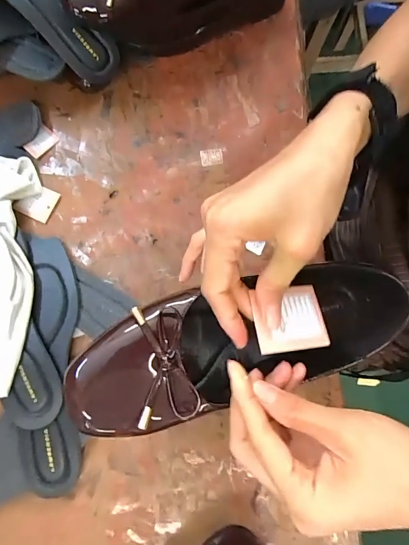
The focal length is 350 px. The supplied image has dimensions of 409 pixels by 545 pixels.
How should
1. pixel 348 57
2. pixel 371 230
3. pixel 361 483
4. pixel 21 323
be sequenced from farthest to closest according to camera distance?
pixel 348 57, pixel 371 230, pixel 21 323, pixel 361 483

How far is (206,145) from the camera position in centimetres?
42.7

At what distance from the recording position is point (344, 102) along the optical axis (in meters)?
0.221

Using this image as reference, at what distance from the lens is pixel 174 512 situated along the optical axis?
14.82 inches

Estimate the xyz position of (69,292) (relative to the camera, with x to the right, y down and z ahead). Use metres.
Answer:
(-0.152, 0.020, 0.394)

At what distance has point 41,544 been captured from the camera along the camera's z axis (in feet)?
1.210

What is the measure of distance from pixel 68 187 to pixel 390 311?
364mm

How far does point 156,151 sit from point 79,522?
0.400m

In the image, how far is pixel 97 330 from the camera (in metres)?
0.378

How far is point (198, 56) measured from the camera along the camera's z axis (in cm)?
44.2

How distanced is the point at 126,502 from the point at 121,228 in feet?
0.913

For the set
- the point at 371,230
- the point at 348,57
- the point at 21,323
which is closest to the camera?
the point at 21,323

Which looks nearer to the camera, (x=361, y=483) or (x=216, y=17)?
(x=361, y=483)

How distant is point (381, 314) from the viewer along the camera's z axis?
1.030 feet

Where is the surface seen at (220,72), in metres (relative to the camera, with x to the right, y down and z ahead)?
(0.021, -0.270, 0.444)

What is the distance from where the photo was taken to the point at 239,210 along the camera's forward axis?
0.196 meters

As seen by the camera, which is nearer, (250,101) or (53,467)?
(53,467)

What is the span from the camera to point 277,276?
21.6cm

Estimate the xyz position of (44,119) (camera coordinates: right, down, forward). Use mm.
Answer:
(-212, -204, 431)

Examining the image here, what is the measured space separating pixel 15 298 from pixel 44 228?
0.312ft

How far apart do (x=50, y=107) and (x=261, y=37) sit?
0.300m

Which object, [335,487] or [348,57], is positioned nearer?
[335,487]

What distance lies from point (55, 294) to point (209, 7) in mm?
382
